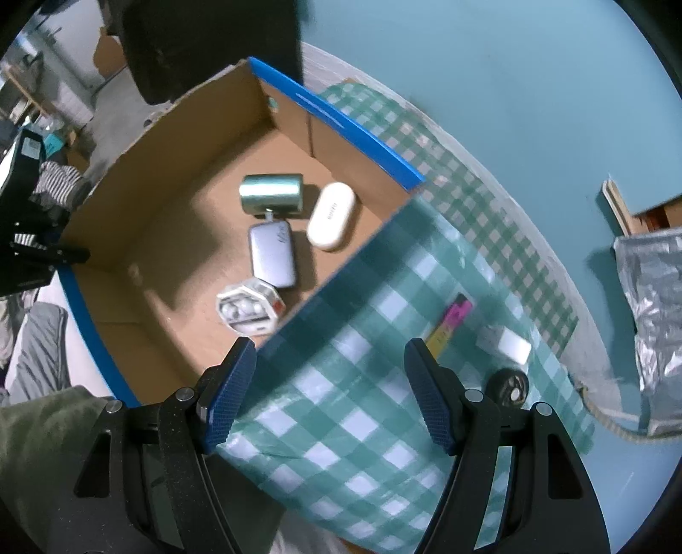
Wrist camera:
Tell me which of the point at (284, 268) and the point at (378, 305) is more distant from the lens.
the point at (378, 305)
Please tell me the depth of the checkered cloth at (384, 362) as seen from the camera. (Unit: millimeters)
around 262 mm
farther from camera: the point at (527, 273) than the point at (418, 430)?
yes
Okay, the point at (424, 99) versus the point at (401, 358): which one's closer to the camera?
the point at (401, 358)
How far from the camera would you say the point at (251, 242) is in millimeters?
around 239 mm
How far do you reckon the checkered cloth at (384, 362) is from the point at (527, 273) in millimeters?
around 639 mm
